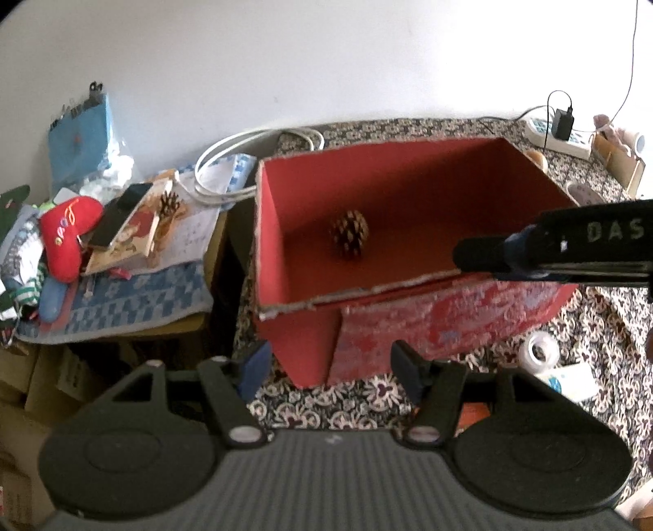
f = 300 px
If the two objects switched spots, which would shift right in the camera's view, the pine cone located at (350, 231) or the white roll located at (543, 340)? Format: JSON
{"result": "the pine cone"}
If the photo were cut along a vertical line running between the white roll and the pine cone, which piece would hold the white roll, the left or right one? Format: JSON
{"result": "right"}
